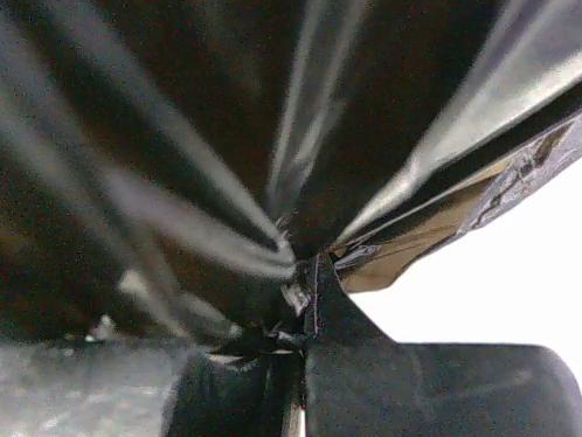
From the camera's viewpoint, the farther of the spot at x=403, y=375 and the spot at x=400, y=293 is the spot at x=400, y=293.
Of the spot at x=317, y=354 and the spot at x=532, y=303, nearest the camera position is the spot at x=317, y=354.
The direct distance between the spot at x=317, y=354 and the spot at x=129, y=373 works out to 0.5 inches.
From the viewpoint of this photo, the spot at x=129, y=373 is 1.3 inches away.
